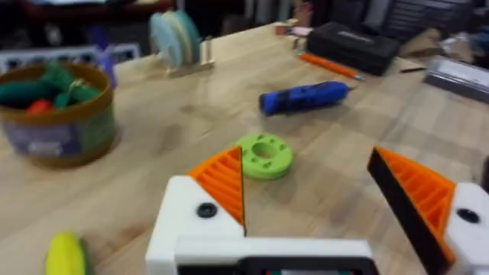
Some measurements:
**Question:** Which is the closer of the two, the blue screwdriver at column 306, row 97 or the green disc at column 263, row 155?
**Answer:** The green disc is nearer.

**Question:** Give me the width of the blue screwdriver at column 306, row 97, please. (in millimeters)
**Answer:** Just about 48 millimeters.

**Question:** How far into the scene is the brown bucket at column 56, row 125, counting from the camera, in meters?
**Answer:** 0.326 meters, roughly.

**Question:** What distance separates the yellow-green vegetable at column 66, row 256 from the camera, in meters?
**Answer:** Roughly 0.253 meters.

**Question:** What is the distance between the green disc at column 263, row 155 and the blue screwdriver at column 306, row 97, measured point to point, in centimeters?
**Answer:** About 17.7 centimeters, straight-line.

